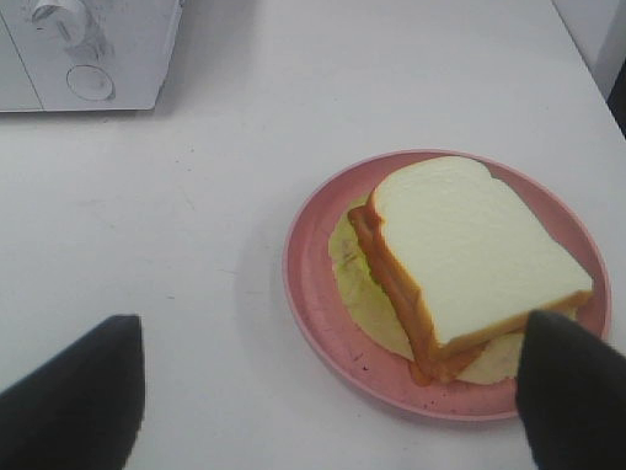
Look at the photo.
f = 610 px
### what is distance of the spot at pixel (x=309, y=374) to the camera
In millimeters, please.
About 387 millimeters.

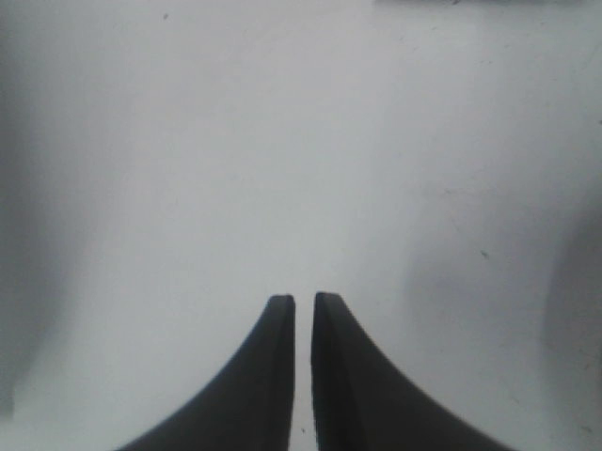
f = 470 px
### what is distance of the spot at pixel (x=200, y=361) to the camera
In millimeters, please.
About 246 millimeters.

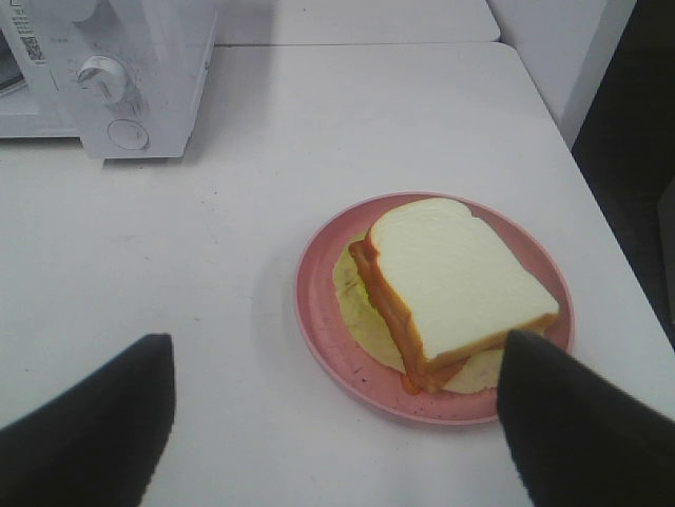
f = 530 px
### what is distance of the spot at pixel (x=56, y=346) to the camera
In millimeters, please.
About 401 millimeters.

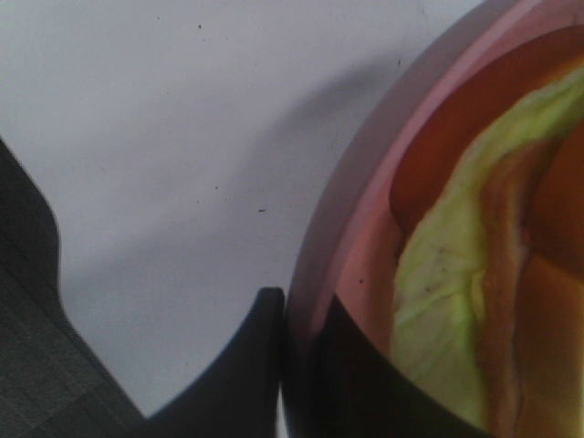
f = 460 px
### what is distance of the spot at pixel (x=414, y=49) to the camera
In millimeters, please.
About 276 millimeters.

